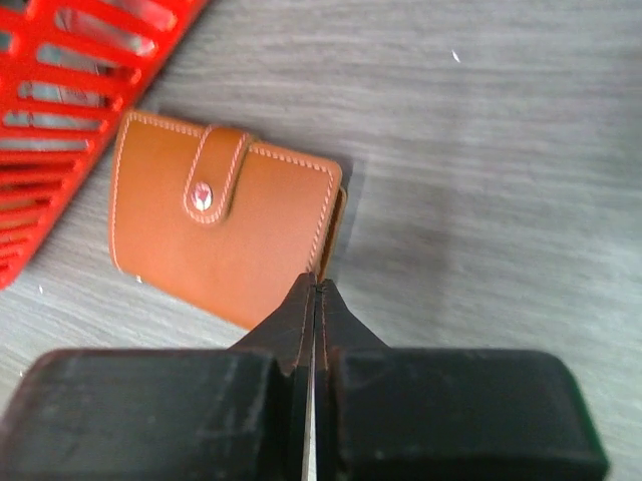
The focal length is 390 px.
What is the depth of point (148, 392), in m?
0.032
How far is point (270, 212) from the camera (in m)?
0.152
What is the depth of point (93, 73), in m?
0.150
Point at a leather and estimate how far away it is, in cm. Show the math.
Pixel: (231, 258)
Opposite edges: (188, 302), (245, 133)
Size in pixels = sqrt((245 - 188)**2 + (302 - 133)**2) = 178 px
True size ~ 7.8 cm
Distance from the camera = focal length * true size / size in pixels = 390 * 7.8 / 178 = 17.1 cm
